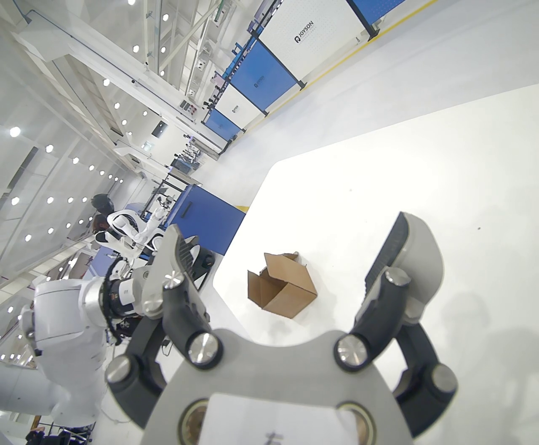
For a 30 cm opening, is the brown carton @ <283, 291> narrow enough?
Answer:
Yes
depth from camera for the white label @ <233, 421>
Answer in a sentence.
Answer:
I'd estimate 4.3 cm.
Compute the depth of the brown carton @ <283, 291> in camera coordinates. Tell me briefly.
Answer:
Looks like 37.1 cm.
